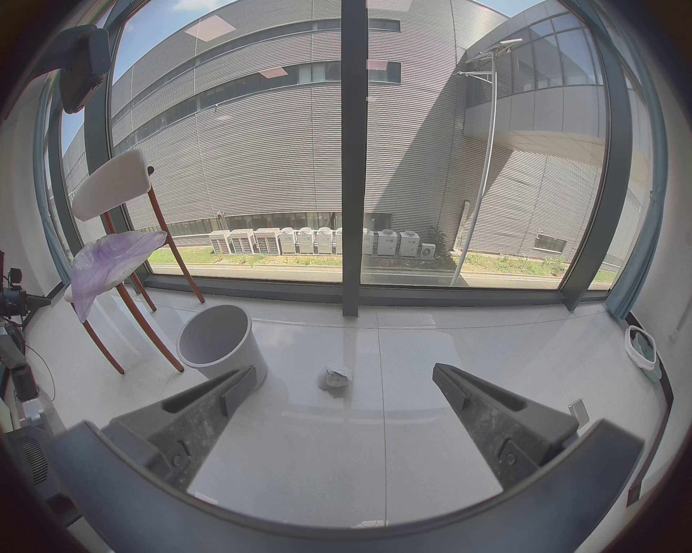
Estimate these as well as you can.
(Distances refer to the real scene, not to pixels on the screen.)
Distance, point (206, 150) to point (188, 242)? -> 20.3 inches
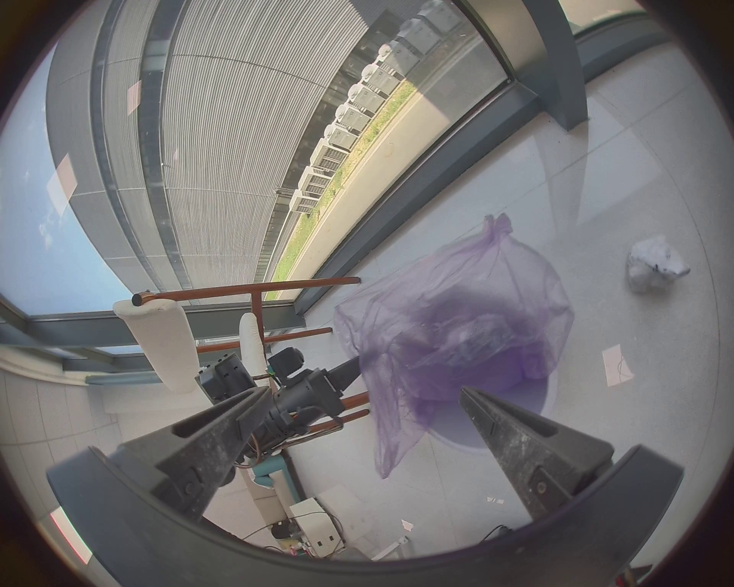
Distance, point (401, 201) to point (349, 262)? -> 12.3 inches
